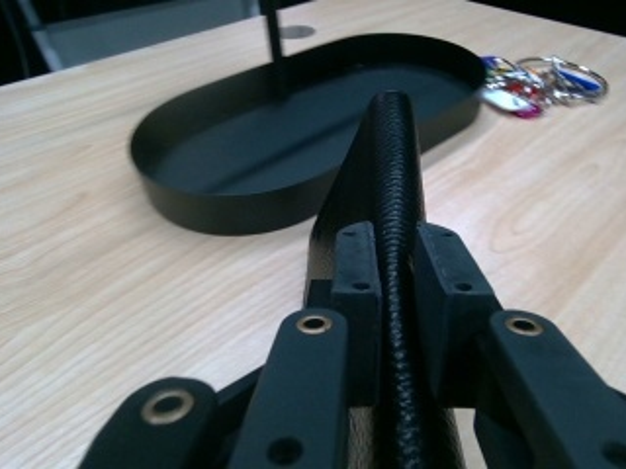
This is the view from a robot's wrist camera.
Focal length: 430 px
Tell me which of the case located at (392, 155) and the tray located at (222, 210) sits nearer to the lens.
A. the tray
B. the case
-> B. the case
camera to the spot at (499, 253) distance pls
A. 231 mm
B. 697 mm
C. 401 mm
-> A. 231 mm
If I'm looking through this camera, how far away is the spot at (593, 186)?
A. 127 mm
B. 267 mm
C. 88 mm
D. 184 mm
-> B. 267 mm
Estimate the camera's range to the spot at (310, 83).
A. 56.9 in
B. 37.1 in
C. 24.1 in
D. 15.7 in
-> D. 15.7 in
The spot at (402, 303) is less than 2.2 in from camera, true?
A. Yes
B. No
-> B. No
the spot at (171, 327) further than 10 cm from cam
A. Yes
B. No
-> A. Yes
